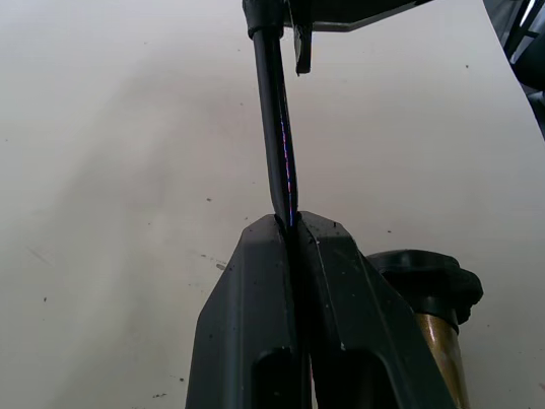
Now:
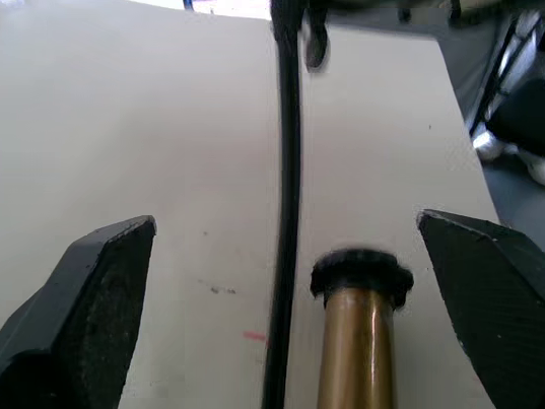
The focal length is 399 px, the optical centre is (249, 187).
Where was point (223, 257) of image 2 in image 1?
[231, 226]
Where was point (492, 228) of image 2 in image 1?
on the gripper
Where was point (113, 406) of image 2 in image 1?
on the gripper
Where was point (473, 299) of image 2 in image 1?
on the gripper
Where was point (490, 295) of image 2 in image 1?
on the gripper
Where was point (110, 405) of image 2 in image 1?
on the gripper
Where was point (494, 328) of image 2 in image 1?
on the gripper
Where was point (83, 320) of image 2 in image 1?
on the gripper
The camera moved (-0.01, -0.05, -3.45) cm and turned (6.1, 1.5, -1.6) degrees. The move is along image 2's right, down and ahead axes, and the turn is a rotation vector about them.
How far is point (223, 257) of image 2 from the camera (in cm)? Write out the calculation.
Same point in image 1: (231, 226)
Lens distortion: small
Corrected for the turn = (231, 226) rotated by (-6.1, -1.5, 1.6) degrees = (218, 269)
Shift in y = 269 - 257 = 12 px
Pixels from centre = 269 - 187 = 82 px
Depth = (focal length * move down - pixels from centre * move ahead) / shift = (399 * (-0.05) - 82 * (-3.45)) / 12 = (-19.95 - (-282.9)) / 12 = 262.95 / 12 = 21.9 cm
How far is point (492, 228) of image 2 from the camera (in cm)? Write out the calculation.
Same point in image 1: it moves with the camera, so can't triangulate
Estimated depth ≈ 7.8 cm
